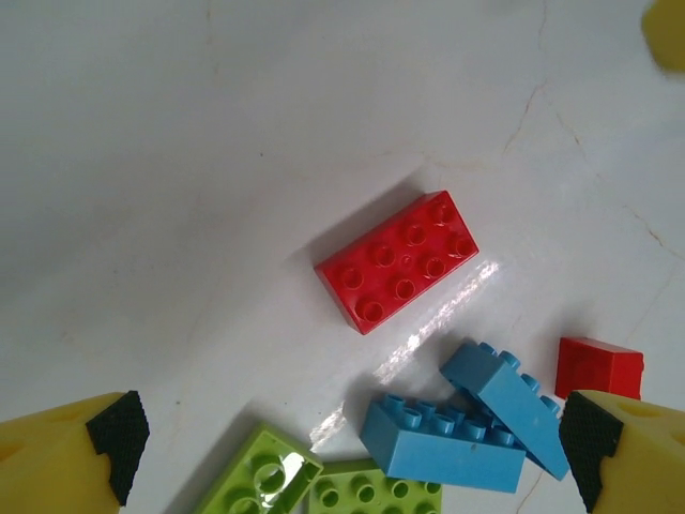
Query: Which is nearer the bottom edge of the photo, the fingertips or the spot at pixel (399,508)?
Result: The spot at pixel (399,508)
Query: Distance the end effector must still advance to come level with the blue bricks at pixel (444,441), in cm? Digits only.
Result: 5.1
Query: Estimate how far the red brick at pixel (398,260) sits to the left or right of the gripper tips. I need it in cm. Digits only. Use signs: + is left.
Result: -2.1
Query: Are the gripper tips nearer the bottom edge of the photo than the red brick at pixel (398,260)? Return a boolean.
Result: True
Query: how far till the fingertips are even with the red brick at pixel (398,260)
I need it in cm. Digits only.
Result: 8.6
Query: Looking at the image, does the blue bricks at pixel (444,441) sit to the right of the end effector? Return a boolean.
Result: True
